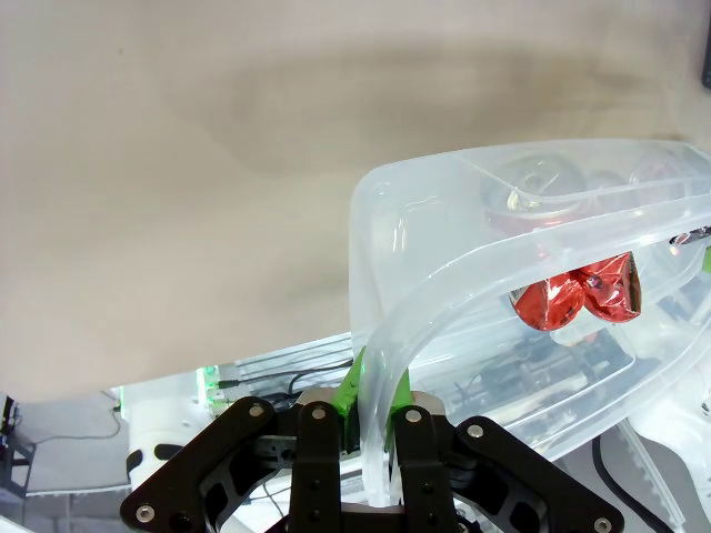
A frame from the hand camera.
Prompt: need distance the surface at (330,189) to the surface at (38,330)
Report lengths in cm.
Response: 33.1 cm.

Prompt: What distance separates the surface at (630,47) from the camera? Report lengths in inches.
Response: 11.6 in.

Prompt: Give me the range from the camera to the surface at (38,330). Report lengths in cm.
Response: 32.0 cm.

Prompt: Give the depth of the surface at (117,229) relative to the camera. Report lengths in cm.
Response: 28.6 cm.

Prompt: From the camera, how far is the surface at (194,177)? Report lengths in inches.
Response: 11.1 in.

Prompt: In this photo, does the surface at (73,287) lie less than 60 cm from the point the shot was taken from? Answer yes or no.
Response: Yes.

